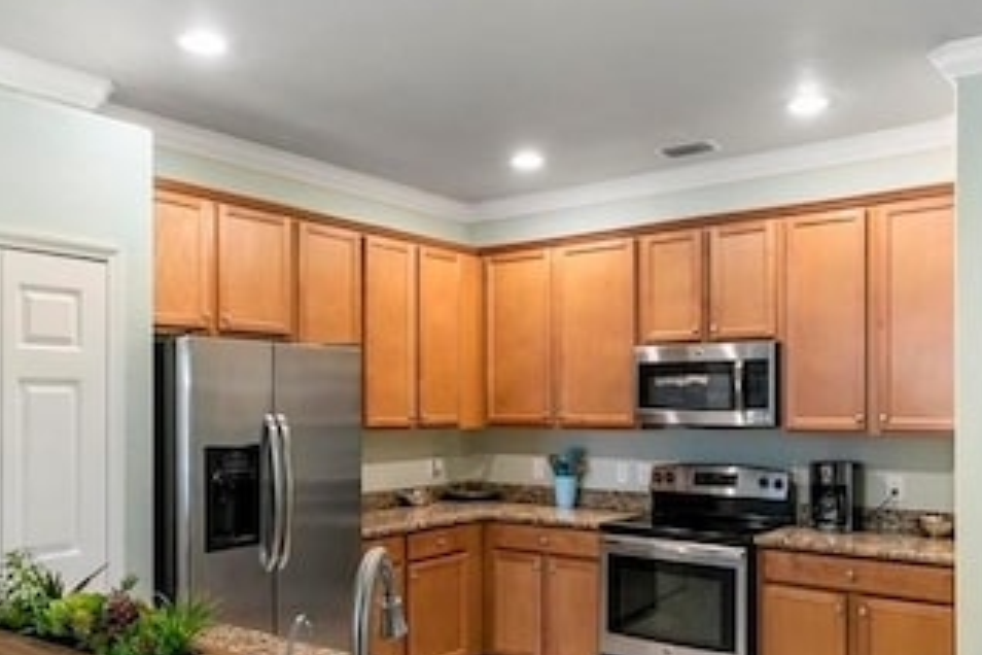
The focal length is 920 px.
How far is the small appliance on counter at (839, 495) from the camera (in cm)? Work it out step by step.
Edge pixels: (837, 459), (837, 531)
Real size: about 35.2 cm
Size in pixels = 531 - 459 = 72 px
Distance = focal length * real size / size in pixels = 920 * 35.2 / 72 = 449.8 cm
